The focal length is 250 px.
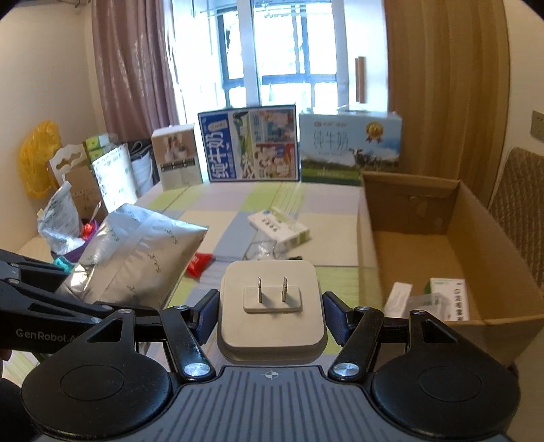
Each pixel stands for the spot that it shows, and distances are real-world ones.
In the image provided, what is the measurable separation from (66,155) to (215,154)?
1.23 metres

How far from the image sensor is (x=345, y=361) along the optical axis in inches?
2.37

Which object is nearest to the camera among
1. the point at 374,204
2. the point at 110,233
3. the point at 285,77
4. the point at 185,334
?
the point at 185,334

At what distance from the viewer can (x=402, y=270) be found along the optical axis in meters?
0.40

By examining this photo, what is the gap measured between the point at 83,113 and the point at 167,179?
1.66 m

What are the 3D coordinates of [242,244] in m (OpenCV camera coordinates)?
(-0.056, 0.020, 0.503)

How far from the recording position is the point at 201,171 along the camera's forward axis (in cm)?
76.3

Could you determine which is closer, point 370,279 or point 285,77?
point 370,279

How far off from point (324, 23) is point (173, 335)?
11.279ft

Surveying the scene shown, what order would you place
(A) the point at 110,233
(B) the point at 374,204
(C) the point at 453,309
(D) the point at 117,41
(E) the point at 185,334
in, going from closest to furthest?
(E) the point at 185,334
(A) the point at 110,233
(C) the point at 453,309
(B) the point at 374,204
(D) the point at 117,41

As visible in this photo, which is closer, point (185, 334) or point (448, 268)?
point (185, 334)

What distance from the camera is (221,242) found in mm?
513

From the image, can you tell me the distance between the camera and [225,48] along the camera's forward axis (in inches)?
98.63

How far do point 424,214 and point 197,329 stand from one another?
1.601ft

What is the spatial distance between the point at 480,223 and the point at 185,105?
5.867 ft

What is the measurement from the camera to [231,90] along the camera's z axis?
2.90m

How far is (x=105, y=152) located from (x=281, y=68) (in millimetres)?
2426

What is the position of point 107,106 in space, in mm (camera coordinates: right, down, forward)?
(-1301, -1021, 1525)

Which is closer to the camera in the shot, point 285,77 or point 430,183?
point 430,183

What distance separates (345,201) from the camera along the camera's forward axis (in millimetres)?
615

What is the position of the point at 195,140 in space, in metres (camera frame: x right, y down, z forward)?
(-0.224, -0.278, 0.693)

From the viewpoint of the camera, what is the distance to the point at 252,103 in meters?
1.63

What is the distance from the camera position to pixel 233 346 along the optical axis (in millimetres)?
105
